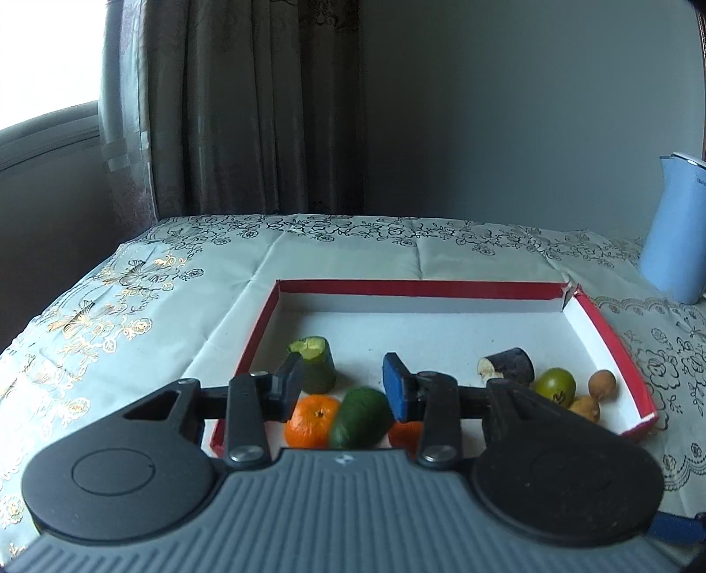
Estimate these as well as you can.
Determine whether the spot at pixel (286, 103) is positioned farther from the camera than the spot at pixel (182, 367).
yes
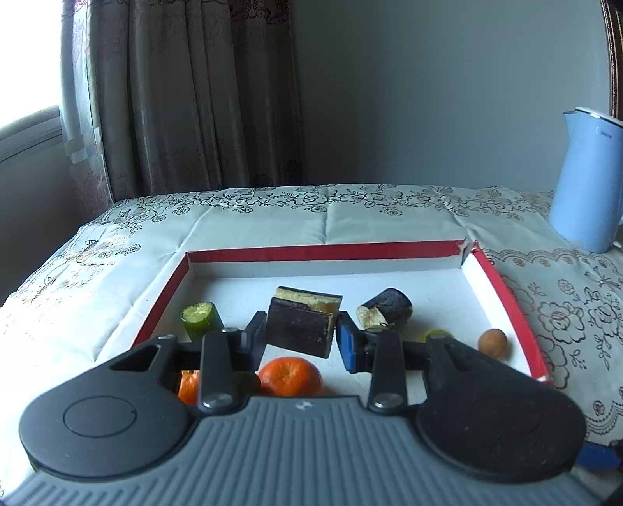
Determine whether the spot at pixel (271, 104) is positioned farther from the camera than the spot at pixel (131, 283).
yes
